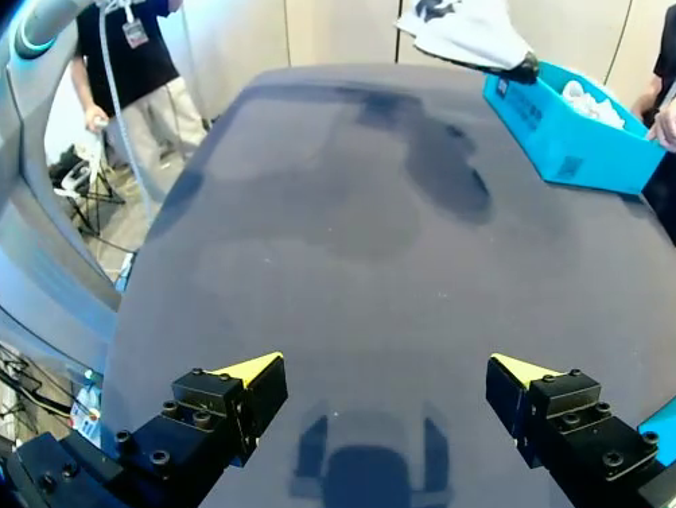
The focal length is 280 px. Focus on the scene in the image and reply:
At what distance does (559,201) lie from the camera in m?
0.343

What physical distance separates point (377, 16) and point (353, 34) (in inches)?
7.77

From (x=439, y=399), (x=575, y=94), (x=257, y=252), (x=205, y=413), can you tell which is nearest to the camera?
(x=205, y=413)

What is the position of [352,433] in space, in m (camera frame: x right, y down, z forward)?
(0.006, 0.153, 0.209)

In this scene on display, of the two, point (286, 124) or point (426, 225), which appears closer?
point (426, 225)

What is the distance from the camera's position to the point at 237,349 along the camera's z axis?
263mm

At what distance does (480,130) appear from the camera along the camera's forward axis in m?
0.466

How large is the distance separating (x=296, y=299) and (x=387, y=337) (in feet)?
0.327

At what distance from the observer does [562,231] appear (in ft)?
1.012

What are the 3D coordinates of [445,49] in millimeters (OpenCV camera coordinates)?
(97, -209, 216)

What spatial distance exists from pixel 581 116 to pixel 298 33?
1.859 metres

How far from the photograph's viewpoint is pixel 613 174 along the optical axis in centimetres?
32.0

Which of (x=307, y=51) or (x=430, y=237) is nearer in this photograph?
(x=430, y=237)

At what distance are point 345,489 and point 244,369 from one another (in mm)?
181

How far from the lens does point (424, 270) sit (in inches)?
11.69

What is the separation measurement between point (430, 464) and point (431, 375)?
0.085 meters

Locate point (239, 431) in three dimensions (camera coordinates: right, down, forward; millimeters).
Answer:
(-32, 53, 70)

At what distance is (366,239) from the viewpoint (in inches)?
12.92

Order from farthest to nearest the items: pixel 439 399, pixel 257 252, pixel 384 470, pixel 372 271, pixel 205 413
pixel 257 252 > pixel 372 271 > pixel 439 399 > pixel 384 470 > pixel 205 413

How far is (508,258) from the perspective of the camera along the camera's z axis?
0.293 meters

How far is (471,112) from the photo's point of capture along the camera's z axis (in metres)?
0.511

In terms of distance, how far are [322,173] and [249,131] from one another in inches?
8.95

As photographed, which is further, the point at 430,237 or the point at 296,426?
the point at 430,237
